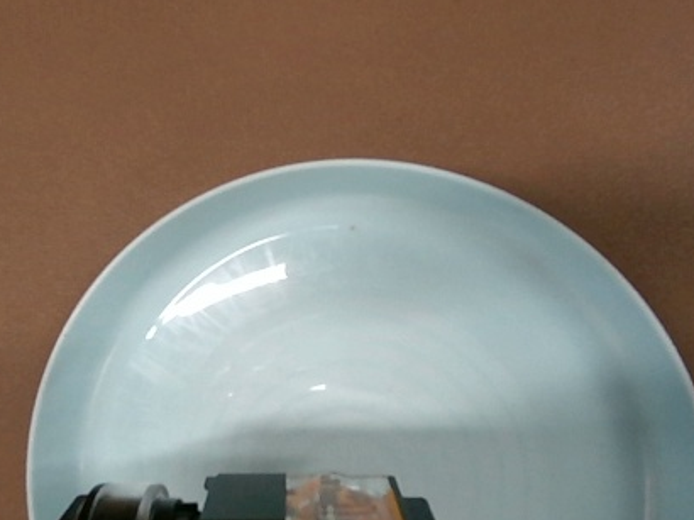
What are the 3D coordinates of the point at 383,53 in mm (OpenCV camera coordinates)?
(10, -59, 192)

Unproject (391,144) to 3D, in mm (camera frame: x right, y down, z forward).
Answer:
(12, -33, 192)

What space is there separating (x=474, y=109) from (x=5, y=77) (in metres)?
0.144

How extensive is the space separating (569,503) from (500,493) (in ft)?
0.061

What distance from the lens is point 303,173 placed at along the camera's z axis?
0.176m

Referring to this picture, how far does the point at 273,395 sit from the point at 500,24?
123mm

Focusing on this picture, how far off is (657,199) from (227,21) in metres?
0.131

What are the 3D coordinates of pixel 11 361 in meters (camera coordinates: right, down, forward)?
(-0.108, 0.033, 0.201)

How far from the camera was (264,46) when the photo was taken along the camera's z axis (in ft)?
0.638

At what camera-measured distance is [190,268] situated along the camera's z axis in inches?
7.32

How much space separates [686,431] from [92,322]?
0.160 meters

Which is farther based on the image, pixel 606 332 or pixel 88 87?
pixel 88 87

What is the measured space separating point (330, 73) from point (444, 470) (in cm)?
11.8

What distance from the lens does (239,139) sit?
19.5 cm

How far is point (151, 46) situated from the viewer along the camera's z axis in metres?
0.197

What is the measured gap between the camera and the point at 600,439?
0.180m

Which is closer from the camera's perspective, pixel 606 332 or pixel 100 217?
pixel 606 332

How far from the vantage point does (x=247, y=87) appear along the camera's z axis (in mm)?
195

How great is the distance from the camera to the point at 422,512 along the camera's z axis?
0.478ft

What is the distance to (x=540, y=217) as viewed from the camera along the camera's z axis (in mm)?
170
